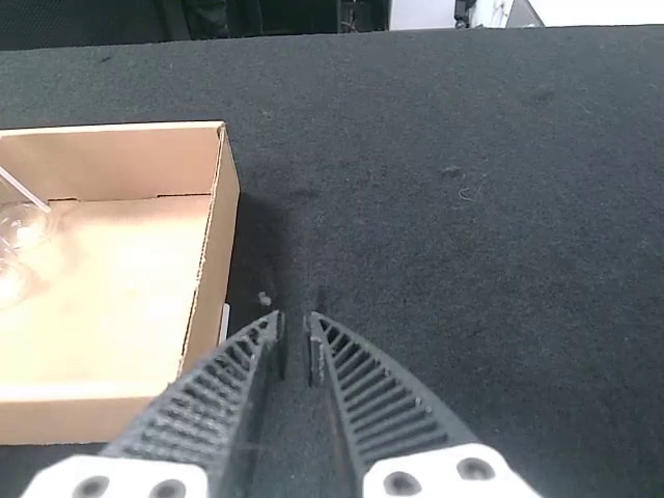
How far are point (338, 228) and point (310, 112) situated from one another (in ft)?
0.39

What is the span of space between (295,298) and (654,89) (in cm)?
32.5

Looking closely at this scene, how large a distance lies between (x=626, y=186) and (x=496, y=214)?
0.294 feet

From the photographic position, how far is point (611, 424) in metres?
0.22

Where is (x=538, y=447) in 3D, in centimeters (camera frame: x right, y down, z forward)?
(9.9, 9.4, 21.9)

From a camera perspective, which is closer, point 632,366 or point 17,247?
point 632,366

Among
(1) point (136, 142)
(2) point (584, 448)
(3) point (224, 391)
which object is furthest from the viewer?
(1) point (136, 142)

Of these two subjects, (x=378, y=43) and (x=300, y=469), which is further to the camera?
(x=378, y=43)

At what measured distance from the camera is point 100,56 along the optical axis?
0.45 meters

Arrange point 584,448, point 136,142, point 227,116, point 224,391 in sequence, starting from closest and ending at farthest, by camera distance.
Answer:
point 224,391, point 584,448, point 136,142, point 227,116

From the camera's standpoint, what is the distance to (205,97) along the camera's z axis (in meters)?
0.40

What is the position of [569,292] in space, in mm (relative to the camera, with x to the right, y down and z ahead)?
(137, 27, 266)

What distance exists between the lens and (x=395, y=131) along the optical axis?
35.4cm

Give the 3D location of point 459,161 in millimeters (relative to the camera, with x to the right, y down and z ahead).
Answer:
(94, -59, 331)

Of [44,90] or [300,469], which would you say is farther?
[44,90]

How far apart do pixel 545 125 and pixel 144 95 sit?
0.33 meters

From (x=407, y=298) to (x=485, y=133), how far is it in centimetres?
15.3

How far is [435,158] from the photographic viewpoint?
1.100 ft

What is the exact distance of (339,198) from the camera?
1.046ft

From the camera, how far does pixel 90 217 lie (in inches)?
12.87

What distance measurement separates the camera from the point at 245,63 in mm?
421

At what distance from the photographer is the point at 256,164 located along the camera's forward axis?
13.59 inches

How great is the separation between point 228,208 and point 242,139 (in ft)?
0.31
